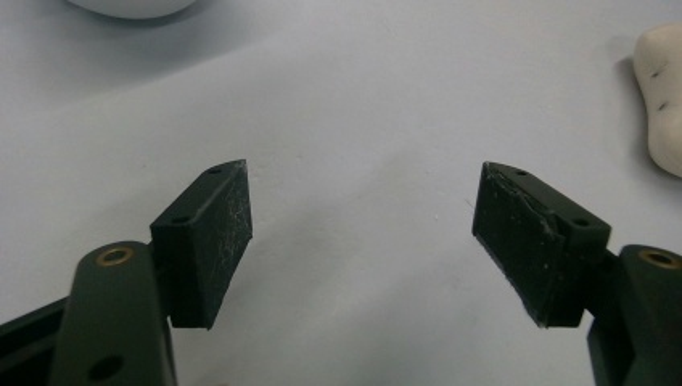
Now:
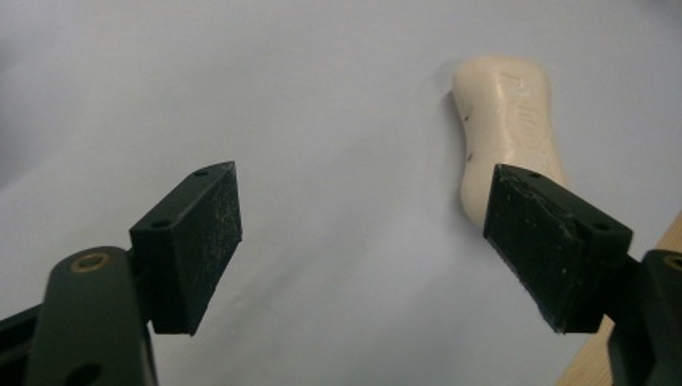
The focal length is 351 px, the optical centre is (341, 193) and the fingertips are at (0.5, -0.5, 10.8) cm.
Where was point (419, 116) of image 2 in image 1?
[595, 73]
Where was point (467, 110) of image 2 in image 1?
[658, 66]
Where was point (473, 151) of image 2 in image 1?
[668, 100]
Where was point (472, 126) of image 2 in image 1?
[665, 79]
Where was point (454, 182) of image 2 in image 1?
[635, 131]
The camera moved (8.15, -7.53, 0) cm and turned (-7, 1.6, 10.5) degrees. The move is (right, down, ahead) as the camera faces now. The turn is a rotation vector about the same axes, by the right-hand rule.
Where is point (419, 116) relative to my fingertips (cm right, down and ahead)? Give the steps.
Same point in image 1: (595, 73)
Lens distortion: small
Without the rotation = (595, 73) rotated by (7, -1.6, -10.5) degrees = (564, -20)
Disparity in x = 564 - 419 = 145 px
Pixels from centre = 564 - 341 = 223 px
Depth = (focal length × move right - pixels from centre × move ahead) / disparity = (351 × 8.15 - 223 × 0) / 145 = (2860.65 - 0) / 145 = 2860.65 / 145 = 19.7 cm
Right of the camera = (x - centre x) × depth / focal length = (419 - 341) × 19.7 / 351 = 4.4 cm
Down from the camera = (y - centre y) × depth / focal length = (116 - 193) × 19.7 / 351 = -4.3 cm
From the fingertips = (right, down, depth) - fingertips = (4.4, -4.3, 19.7) - (0.5, -0.5, 10.8) = (3.9, -3.8, 8.9) cm
Is that point where the fingertips would close? no
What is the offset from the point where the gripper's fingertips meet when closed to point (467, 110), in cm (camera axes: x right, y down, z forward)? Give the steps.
Same point in image 1: (658, 66)
Lens distortion: small
Without the rotation = (658, 66) rotated by (7, -1.6, -10.5) degrees = (627, -39)
Disparity in x = 627 - 467 = 160 px
Pixels from centre = 627 - 341 = 286 px
Depth = (focal length × move right - pixels from centre × move ahead) / disparity = (351 × 8.15 - 286 × 0) / 160 = (2860.65 - 0) / 160 = 2860.65 / 160 = 17.9 cm
Right of the camera = (x - centre x) × depth / focal length = (467 - 341) × 17.9 / 351 = 6.4 cm
Down from the camera = (y - centre y) × depth / focal length = (110 - 193) × 17.9 / 351 = -4.2 cm
From the fingertips = (right, down, depth) - fingertips = (6.4, -4.2, 17.9) - (0.5, -0.5, 10.8) = (5.9, -3.7, 7.1) cm
Is that point where the fingertips would close? no
